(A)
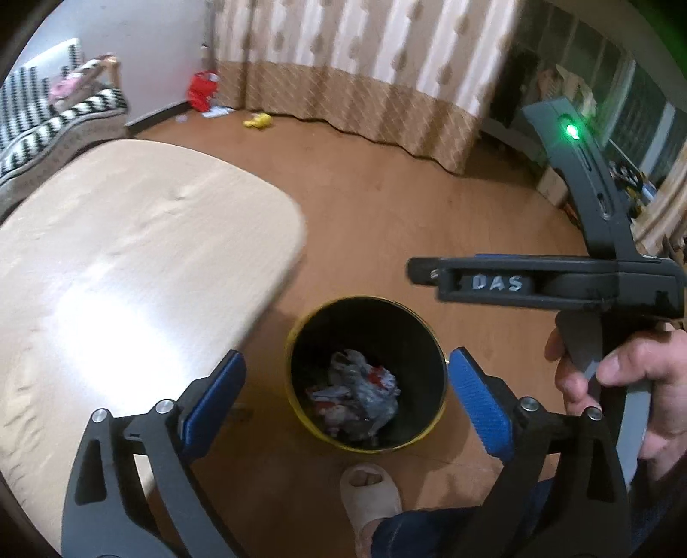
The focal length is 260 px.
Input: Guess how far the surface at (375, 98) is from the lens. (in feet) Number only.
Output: 4.4
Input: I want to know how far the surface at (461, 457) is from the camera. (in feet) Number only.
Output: 1.6
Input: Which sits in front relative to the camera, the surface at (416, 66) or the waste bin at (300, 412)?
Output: waste bin at (300, 412)
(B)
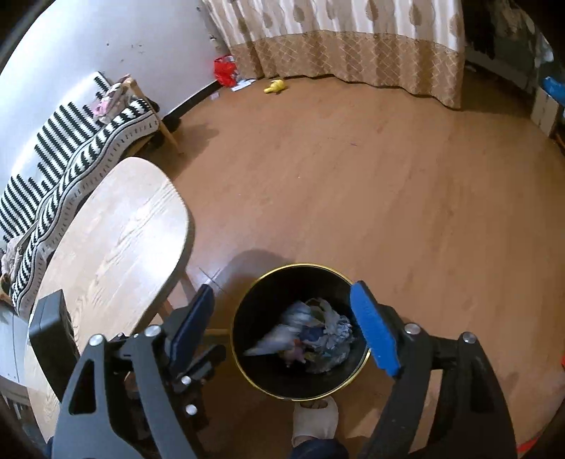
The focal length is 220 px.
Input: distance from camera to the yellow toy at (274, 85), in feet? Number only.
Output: 4.5
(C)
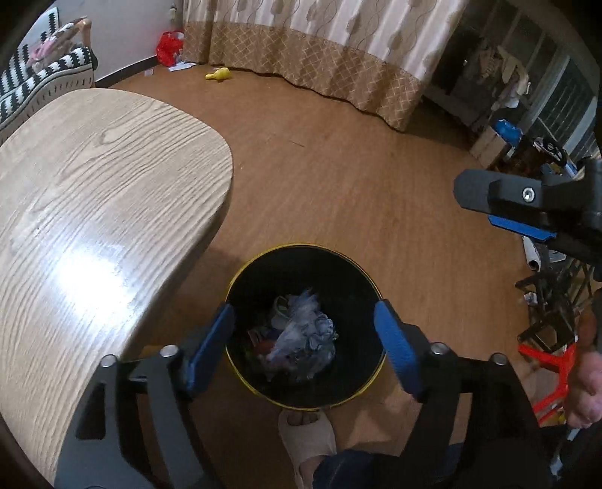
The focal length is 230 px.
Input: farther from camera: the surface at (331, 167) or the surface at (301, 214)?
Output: surface at (331, 167)
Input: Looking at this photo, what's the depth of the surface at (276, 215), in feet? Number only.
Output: 2.4
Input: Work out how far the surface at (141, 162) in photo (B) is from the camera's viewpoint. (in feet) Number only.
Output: 1.3
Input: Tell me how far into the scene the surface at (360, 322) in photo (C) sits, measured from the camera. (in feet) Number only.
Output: 1.3
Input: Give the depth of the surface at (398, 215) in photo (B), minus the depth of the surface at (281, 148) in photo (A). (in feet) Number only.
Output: -2.0
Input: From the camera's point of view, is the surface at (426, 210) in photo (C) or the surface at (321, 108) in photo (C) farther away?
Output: surface at (321, 108) in photo (C)
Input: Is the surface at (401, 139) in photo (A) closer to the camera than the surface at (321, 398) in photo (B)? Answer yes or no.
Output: no
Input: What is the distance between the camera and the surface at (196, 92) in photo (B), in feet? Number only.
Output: 5.6
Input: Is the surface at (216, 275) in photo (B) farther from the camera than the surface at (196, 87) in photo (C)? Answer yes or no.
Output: no
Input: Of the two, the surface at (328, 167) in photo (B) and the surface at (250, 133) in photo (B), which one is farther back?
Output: surface at (250, 133) in photo (B)
